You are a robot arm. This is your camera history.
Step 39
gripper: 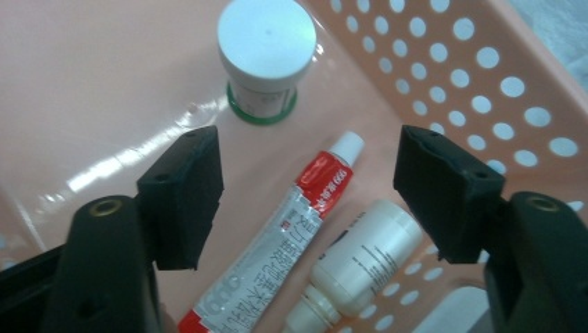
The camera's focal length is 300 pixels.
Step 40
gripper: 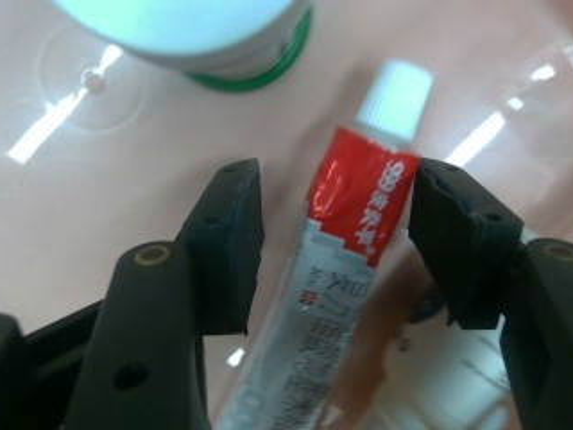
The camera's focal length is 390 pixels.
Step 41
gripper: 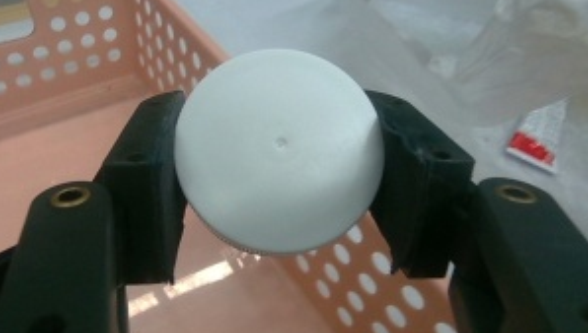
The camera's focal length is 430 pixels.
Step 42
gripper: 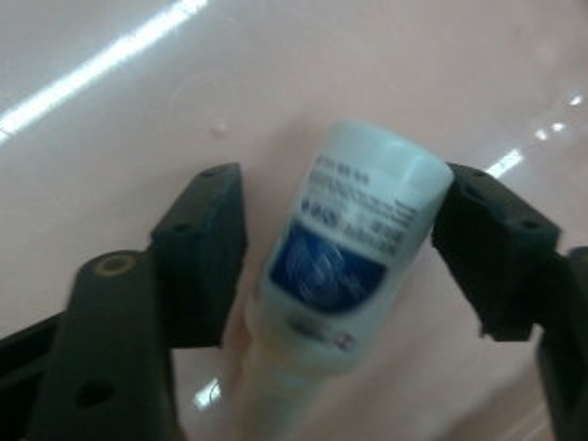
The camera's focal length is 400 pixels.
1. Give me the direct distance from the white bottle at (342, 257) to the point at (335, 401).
56 millimetres.
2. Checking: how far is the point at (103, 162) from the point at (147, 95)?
20 millimetres.
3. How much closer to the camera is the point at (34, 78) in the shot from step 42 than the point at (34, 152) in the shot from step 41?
144 millimetres.
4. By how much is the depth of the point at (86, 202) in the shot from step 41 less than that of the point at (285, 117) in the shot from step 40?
35 millimetres.
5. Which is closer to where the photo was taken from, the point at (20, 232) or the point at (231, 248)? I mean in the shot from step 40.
The point at (231, 248).
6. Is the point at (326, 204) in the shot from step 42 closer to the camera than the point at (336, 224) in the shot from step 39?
Yes.
